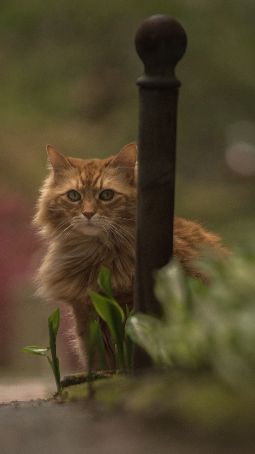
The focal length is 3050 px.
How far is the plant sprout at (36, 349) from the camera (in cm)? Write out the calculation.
Endpoints: (57, 307), (58, 392)
Real span ≈ 11.9 cm
Span in pixels = √((58 − 57)² + (392 − 307)²) = 85 px
Distance from the camera = focal length × real span ÷ span in pixels = 3050 × 11.9 ÷ 85 = 427.0 cm
